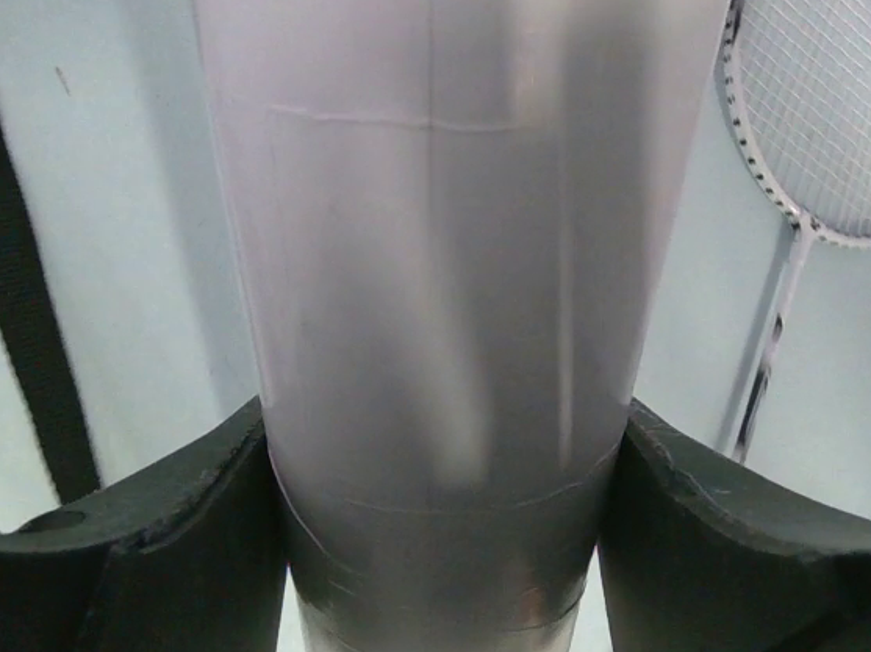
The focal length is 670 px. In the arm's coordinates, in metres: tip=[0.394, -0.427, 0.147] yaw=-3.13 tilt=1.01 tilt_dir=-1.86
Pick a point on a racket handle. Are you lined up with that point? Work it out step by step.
Racket handle: at (804, 236)
Going straight down, the gripper lands at: (313, 375)
Error right in the picture: about 0.272 m
Error up in the picture: about 0.075 m
Picture right, in the arm's axes = (cos(yaw), sin(yaw)) = (cos(-3.13), sin(-3.13)) = (-1.000, -0.012)
Picture up, in the arm's axes = (-sin(yaw), cos(yaw)) = (0.012, -1.000)
Move = error right * picture right + error up * picture up = 0.272 * (-1.000, -0.012) + 0.075 * (0.012, -1.000) = (-0.271, -0.078) m
Goal = tip + move = (0.394, -0.427) + (-0.271, -0.078) = (0.123, -0.505) m
Distance to move = sqrt((-0.271)^2 + (-0.078)^2) = 0.282 m
Lined up (within 0.02 m)? 0.282 >= 0.02, so no
